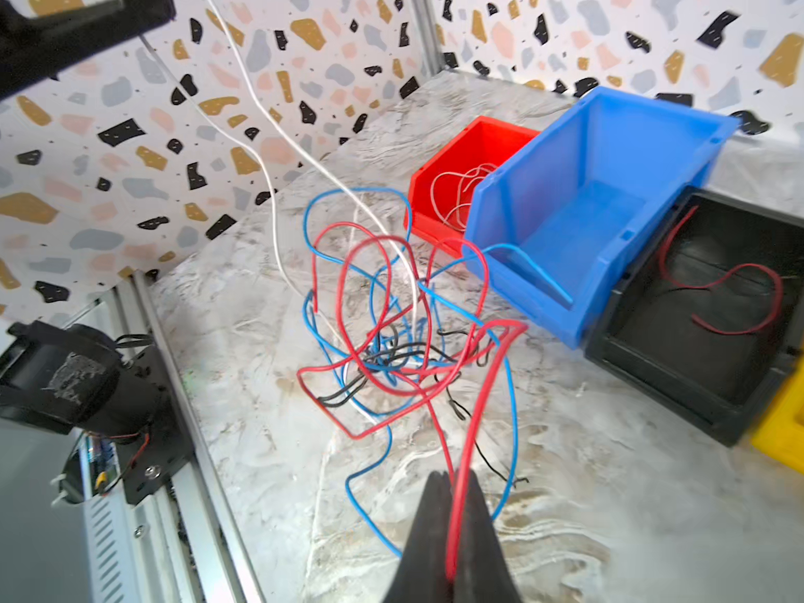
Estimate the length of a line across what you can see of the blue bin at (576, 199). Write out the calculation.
Real size ≈ 25.2 cm
Opposite edges: (504, 297), (656, 99)
Apparent size = √((656 - 504)² + (297 - 99)²) = 250 px
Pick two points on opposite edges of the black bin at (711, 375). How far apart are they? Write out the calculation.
Real size ≈ 18.4 cm
Opposite edges: (658, 401), (777, 212)
Apparent size = √((777 - 658)² + (401 - 212)²) = 223 px
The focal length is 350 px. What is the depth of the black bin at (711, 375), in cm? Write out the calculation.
Distance = focal length · real size / apparent size = 350 · 18.4 / 223 = 28.9 cm
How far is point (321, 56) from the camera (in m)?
0.674
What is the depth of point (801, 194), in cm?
39.6
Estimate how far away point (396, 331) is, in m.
0.410
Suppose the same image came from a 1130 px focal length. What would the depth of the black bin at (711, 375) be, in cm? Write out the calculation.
Distance = focal length · real size / apparent size = 1130 · 18.4 / 223 = 93.2 cm
